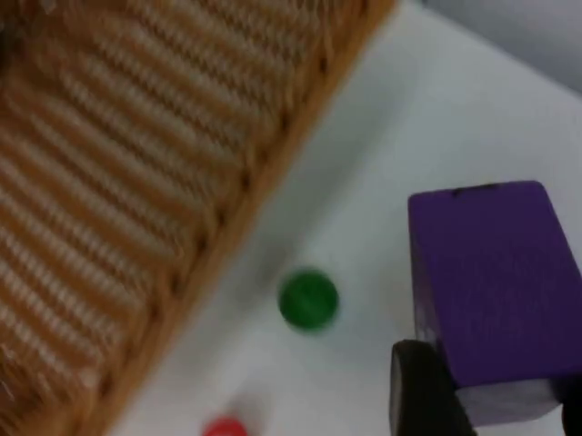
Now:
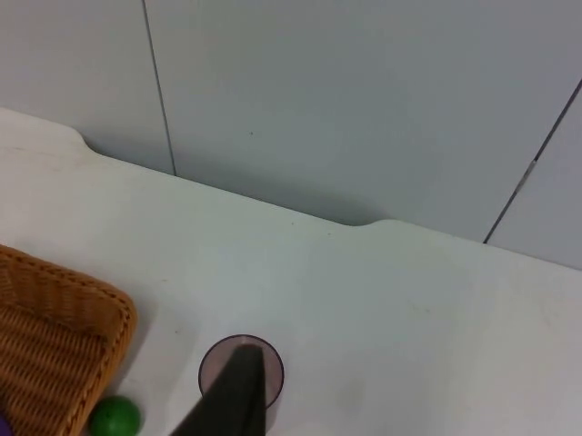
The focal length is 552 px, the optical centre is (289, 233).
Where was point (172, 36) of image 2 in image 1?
out of view
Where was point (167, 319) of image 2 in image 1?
[381, 190]
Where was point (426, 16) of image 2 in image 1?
out of view
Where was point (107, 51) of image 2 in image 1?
out of view
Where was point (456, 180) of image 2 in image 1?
out of view
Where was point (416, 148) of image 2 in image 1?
out of view
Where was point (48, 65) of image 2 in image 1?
out of view
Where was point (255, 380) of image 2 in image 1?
on the gripper
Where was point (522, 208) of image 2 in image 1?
out of view
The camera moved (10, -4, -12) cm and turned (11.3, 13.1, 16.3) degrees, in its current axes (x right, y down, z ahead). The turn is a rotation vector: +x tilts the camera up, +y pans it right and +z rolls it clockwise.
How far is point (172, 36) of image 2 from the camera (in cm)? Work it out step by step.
In image 1: out of view, so can't triangulate
Estimated depth ≈ 56.8 cm
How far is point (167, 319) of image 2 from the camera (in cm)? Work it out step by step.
In image 1: (381, 190)
Lens distortion: small
With the camera's turn undone = (381, 190) rotated by (-11.3, -13.1, -16.3) degrees = (255, 292)
Shift in x = 255 − 167 = 88 px
Pixels from centre = 255 − 289 = -34 px
Depth = (focal length × move right − pixels from centre × move ahead) / shift = (552 × 10 − (-34) × (-12)) / 88 = (5520 − 408) / 88 = 5112 / 88 = 58.1 cm
